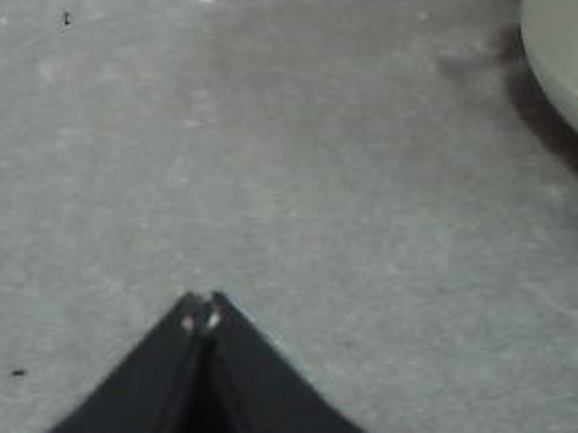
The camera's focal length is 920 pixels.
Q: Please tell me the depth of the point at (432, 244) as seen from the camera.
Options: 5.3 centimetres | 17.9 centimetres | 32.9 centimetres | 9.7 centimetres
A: 32.9 centimetres
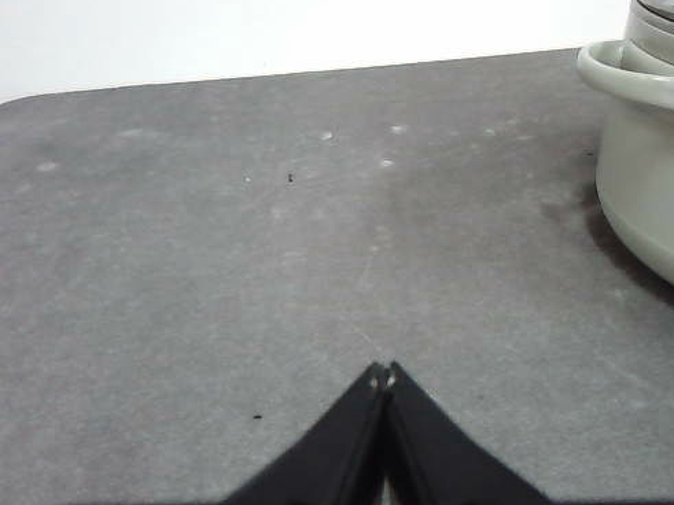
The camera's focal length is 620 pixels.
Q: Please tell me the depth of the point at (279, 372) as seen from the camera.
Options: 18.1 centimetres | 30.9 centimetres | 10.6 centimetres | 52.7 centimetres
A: 30.9 centimetres
